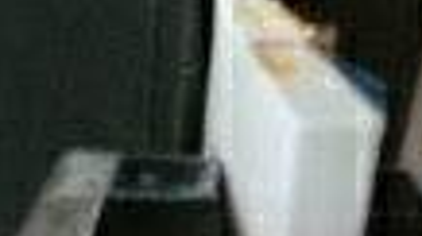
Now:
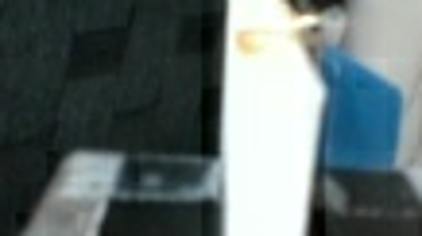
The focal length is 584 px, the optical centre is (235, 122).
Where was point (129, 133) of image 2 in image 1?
out of view
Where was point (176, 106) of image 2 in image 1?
out of view
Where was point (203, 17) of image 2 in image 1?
out of view
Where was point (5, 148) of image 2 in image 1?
out of view
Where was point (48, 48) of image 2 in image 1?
out of view
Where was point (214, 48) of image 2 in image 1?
out of view
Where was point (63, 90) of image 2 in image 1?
out of view
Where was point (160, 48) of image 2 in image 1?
out of view
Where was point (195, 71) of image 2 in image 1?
out of view
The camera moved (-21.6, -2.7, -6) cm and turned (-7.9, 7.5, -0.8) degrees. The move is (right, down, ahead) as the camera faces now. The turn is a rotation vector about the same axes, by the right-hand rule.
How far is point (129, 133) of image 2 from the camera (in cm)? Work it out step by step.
In image 1: out of view, so can't triangulate
Depth: about 38.1 cm
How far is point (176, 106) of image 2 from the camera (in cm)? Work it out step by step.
In image 1: out of view, so can't triangulate
Depth: about 39.7 cm
